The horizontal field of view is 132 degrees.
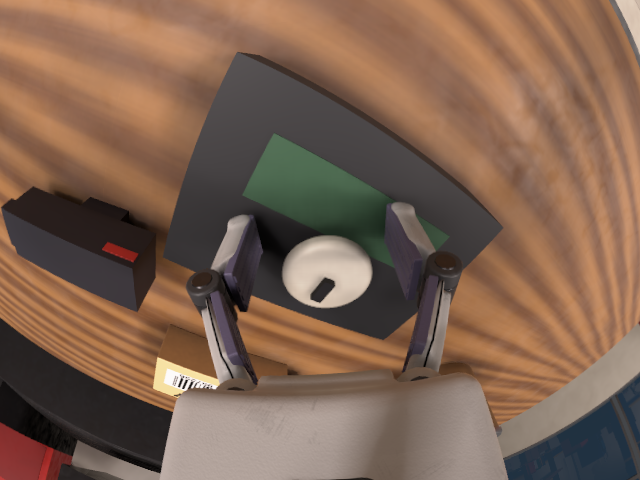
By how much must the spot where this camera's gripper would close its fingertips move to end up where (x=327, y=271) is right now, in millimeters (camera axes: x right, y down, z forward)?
(3, 16, 4)

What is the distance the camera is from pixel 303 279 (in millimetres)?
143

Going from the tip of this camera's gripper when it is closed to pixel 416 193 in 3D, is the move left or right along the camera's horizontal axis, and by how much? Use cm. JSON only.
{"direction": "right", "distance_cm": 5.0}

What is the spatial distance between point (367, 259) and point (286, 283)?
0.145 ft

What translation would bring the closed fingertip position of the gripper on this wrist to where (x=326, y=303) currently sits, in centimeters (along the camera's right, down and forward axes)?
(0.3, 3.6, 1.8)

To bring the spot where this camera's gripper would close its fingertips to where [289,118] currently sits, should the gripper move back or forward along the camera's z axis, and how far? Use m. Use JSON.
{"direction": "back", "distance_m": 0.020}

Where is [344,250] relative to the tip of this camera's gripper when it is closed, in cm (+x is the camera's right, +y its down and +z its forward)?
(1.1, 0.5, -0.4)

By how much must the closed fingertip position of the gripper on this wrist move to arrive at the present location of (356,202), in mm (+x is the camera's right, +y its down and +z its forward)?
(18, -19, 5)

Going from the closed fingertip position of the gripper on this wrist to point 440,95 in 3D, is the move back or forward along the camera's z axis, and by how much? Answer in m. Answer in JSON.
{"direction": "forward", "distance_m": 0.020}

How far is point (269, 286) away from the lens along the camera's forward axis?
0.579ft

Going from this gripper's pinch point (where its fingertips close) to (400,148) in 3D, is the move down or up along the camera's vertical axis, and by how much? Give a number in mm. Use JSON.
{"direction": "up", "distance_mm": 44}

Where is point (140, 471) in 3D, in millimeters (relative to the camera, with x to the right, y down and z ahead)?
(-1801, 2323, 1679)

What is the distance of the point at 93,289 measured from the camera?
0.173 meters

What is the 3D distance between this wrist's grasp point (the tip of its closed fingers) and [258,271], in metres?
0.054

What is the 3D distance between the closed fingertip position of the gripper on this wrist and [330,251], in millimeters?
8

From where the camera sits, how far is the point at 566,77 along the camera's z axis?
13.4cm

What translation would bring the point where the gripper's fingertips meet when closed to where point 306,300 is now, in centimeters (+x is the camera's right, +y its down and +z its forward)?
(-0.9, 3.4, 1.6)

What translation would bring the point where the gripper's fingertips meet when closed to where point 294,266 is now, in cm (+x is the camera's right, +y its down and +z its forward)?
(-1.4, 1.3, 0.1)

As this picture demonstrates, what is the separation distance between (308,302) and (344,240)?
0.044m

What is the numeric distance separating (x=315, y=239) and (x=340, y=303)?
4.4cm
